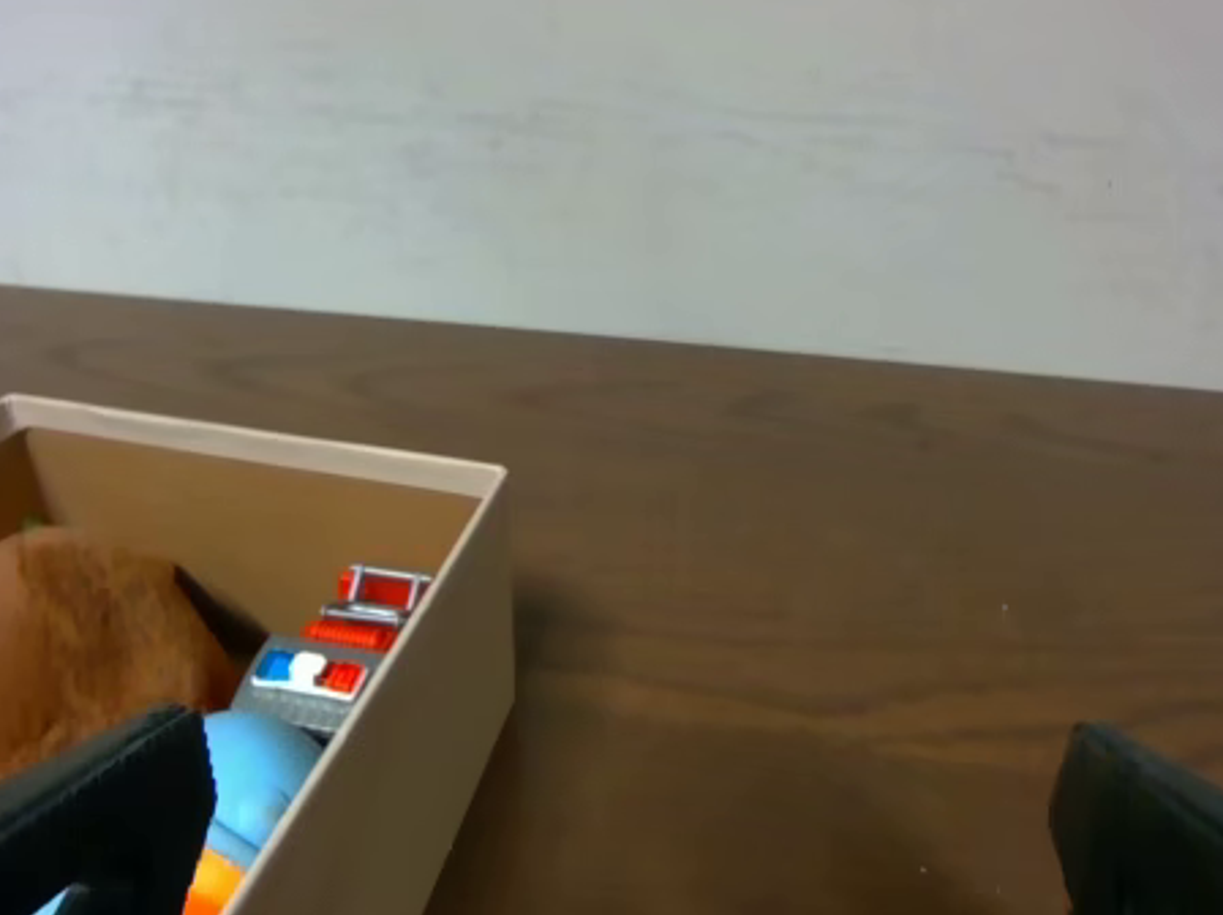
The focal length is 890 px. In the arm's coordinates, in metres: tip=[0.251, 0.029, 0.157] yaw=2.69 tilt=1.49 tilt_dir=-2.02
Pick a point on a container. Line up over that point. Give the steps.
Container: at (423, 693)
Where the gripper would land: below the image
Offset right in the image ≈ -0.051 m
Offset up in the image ≈ 0.101 m
Image right, in the arm's axes = (cos(yaw), sin(yaw)) = (cos(2.69), sin(2.69)) = (-0.900, 0.436)
Image up, in the arm's axes = (-sin(yaw), cos(yaw)) = (-0.436, -0.900)
Move = offset right · image right + offset up · image up = -0.051 · (-0.900, 0.436) + 0.101 · (-0.436, -0.900) = (0.002, -0.113) m
New position = tip + move = (0.251, 0.029) + (0.002, -0.113) = (0.253, -0.084) m
Distance to move = √(0.002² + (-0.113)²) = 0.113 m
Already lined up (within 0.02 m)? 0.113 ≥ 0.02, so no
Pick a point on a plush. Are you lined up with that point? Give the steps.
Plush: at (58, 663)
Where the gripper would land: below the image
Offset right in the image ≈ -0.149 m
Offset up in the image ≈ 0.109 m
Image right, in the arm's axes = (cos(yaw), sin(yaw)) = (cos(2.69), sin(2.69)) = (-0.900, 0.436)
Image up, in the arm's axes = (-sin(yaw), cos(yaw)) = (-0.436, -0.900)
Move = offset right · image right + offset up · image up = -0.149 · (-0.900, 0.436) + 0.109 · (-0.436, -0.900) = (0.087, -0.163) m
New position = tip + move = (0.251, 0.029) + (0.087, -0.163) = (0.338, -0.134) m
Distance to move = √(0.087² + (-0.163)²) = 0.185 m
Lined up (within 0.02 m)? 0.185 ≥ 0.02, so no
